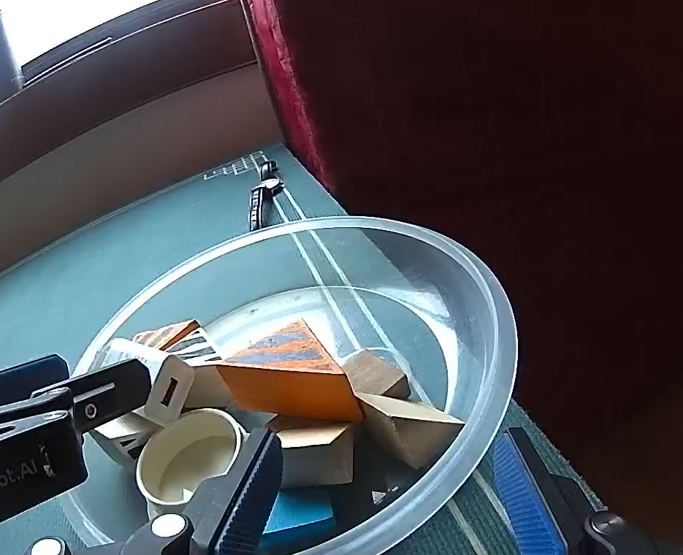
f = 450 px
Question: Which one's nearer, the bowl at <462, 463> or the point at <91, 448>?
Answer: The bowl at <462, 463>.

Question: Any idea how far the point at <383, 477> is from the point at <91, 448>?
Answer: About 146 millimetres.

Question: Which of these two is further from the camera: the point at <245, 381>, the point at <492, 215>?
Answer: The point at <492, 215>.

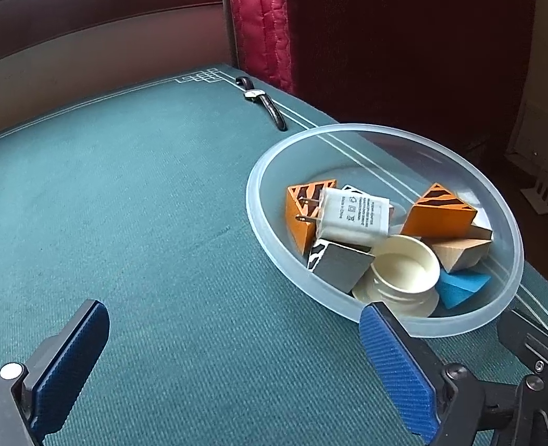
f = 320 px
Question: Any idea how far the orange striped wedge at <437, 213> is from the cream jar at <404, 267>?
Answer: About 45 millimetres.

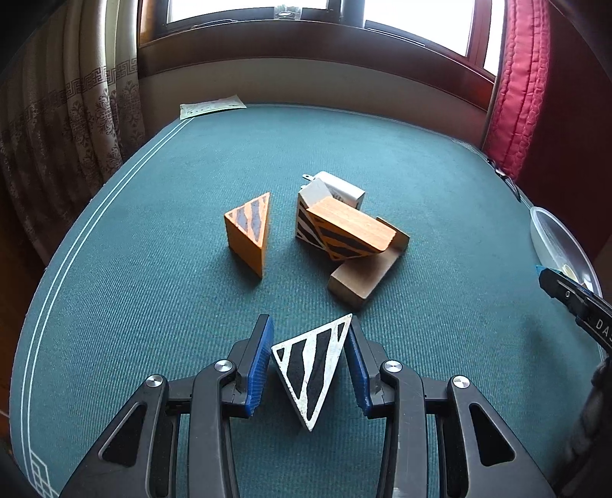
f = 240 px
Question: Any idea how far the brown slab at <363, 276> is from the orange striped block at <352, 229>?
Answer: About 31 millimetres.

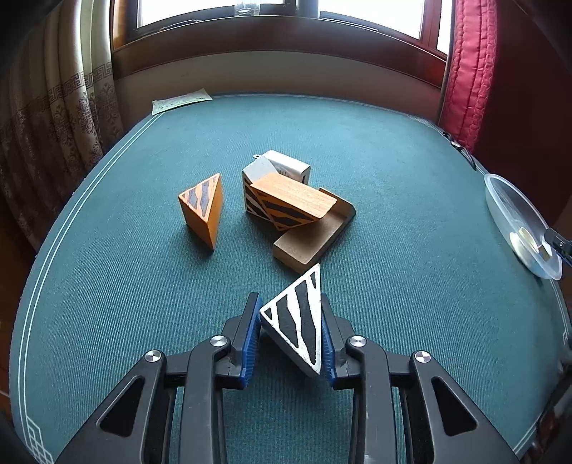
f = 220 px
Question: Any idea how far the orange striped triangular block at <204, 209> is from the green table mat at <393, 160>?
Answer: About 263 millimetres.

